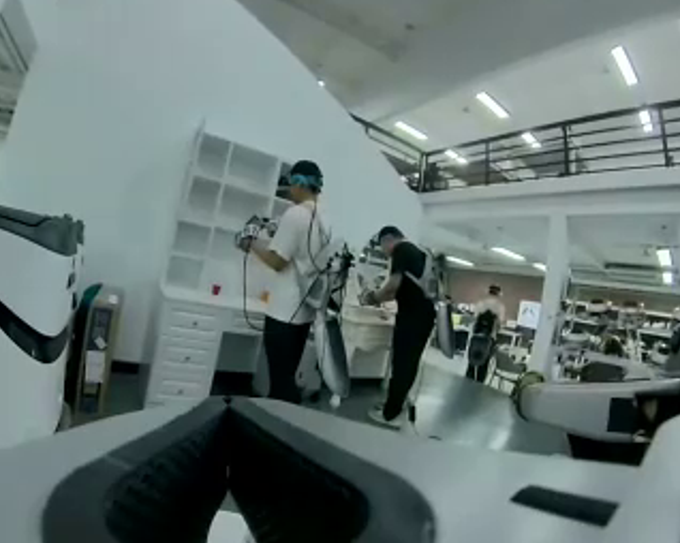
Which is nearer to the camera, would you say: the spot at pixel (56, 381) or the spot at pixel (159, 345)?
spot at pixel (56, 381)

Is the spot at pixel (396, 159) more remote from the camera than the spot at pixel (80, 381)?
Yep

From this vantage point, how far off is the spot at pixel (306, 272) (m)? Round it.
1.7

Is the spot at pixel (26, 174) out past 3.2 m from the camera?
Nope

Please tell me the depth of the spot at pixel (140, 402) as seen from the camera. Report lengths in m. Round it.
1.7

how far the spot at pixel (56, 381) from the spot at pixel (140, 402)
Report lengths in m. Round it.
1.0

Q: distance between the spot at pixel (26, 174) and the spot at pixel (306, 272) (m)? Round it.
2.0

